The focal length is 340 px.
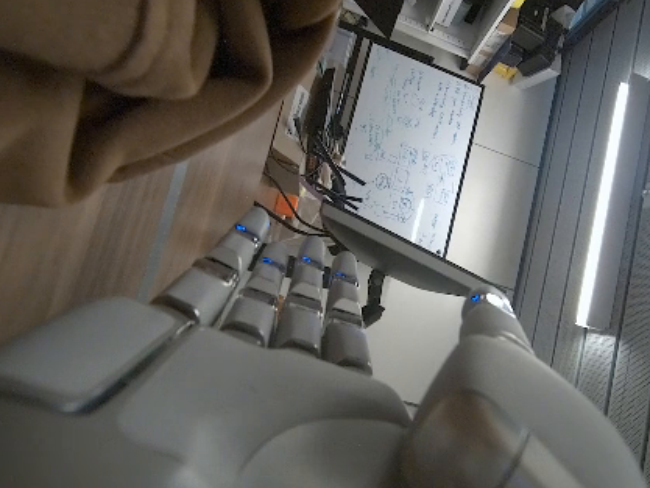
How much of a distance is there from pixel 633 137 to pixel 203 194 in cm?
188.6

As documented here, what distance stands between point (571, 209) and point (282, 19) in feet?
6.923

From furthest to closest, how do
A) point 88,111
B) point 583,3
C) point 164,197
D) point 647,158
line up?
point 583,3
point 647,158
point 164,197
point 88,111

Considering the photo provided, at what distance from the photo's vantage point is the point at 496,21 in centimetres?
161.9

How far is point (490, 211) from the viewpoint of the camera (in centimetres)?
194.3

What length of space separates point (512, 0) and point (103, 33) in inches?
76.45

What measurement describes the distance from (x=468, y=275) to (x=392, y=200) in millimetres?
1250

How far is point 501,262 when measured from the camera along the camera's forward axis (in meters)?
1.944

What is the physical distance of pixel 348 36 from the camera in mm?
1788

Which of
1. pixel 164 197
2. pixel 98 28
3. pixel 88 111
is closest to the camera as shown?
pixel 98 28

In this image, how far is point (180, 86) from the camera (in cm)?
9.9

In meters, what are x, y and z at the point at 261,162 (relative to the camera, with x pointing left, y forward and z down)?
(0.081, 0.481, -0.098)

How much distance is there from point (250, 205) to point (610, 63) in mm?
2074

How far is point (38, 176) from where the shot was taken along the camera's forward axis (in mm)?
97

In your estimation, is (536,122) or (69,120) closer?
(69,120)

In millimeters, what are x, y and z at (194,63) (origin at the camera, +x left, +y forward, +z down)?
(35, 104, -46)

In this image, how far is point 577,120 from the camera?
5.845 ft

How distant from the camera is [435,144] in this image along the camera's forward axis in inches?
70.74

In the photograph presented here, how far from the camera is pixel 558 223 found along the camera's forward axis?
1.801 metres

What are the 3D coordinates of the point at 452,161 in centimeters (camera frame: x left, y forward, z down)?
(-68.6, 179.1, -40.4)

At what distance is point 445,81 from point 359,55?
46.7 centimetres

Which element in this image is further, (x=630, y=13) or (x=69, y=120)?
(x=630, y=13)
